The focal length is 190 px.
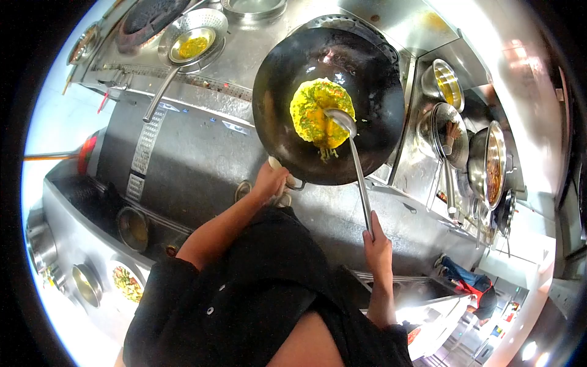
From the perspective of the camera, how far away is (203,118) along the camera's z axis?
1189 millimetres

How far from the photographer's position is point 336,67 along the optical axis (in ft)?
1.654

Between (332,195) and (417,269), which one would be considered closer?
(332,195)

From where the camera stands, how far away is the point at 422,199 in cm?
81.1

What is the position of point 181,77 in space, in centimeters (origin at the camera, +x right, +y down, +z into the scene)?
(-50.4, -47.0, 51.0)

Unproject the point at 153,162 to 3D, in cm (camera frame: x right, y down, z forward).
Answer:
(-123.9, -26.5, 111.1)

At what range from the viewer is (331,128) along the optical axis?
0.613 metres

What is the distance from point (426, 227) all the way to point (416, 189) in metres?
1.566

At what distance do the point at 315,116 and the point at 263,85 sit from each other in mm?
225

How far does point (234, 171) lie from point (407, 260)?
2046mm

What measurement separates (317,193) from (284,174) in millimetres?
1051

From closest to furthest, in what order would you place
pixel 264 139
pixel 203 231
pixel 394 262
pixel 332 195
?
pixel 203 231
pixel 264 139
pixel 332 195
pixel 394 262

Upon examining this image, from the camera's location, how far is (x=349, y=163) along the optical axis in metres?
0.619

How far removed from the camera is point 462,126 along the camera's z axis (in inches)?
24.56

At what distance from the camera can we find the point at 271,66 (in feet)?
1.303

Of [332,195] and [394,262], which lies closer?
[332,195]

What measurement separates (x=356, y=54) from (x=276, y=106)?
310mm

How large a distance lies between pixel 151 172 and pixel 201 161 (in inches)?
18.99

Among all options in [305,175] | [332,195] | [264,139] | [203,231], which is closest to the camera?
[203,231]

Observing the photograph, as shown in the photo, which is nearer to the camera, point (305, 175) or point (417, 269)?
point (305, 175)

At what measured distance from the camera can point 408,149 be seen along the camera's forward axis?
29.12 inches

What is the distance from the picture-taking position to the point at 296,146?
564 millimetres

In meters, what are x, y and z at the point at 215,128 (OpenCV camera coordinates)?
(-0.698, -0.511, 1.239)
